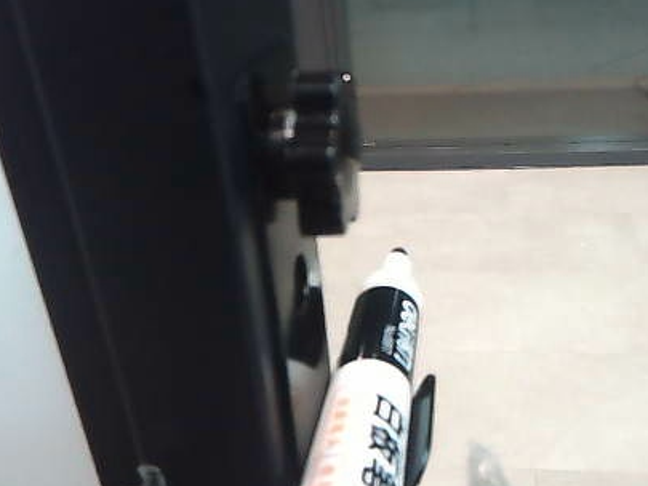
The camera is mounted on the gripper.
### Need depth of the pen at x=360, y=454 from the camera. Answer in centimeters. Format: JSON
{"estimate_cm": 10.8}

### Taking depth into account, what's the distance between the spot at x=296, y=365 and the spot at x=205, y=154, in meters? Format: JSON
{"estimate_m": 0.040}

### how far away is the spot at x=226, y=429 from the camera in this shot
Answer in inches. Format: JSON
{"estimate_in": 4.0}

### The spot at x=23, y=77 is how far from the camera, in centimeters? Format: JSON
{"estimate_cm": 8.4}

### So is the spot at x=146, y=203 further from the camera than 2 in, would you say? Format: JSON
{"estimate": true}

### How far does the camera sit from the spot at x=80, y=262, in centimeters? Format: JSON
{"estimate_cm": 9.5}

